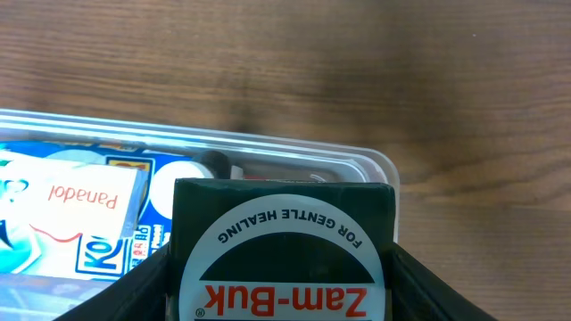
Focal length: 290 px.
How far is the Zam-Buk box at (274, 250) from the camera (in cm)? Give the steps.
Real size ≈ 5.7 cm
Edge pixels: (169, 250), (383, 250)
Size in the image = 383 - 169 = 214 px
Distance from the camera = focal length * real size / size in the image = 290 * 5.7 / 214 = 7.7 cm
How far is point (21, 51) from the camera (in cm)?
27.0
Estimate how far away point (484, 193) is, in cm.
25.7
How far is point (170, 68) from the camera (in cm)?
26.8
